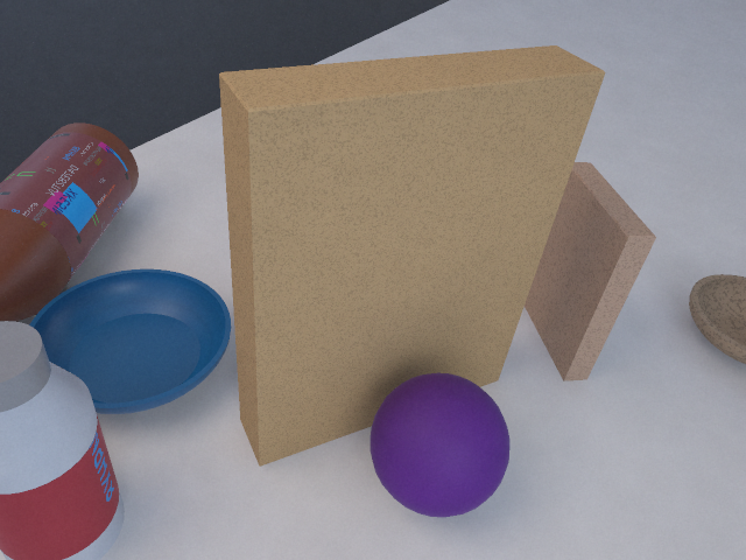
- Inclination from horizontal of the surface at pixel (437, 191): 90°
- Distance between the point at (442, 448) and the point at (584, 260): 149 millimeters
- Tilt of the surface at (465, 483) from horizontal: 66°
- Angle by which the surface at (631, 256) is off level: 90°
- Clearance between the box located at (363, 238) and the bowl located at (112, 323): 20 millimeters
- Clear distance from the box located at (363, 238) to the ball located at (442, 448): 9 millimeters
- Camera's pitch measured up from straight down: 51°
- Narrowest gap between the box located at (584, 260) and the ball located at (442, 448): 82 millimeters
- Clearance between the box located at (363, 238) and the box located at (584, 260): 41 millimeters
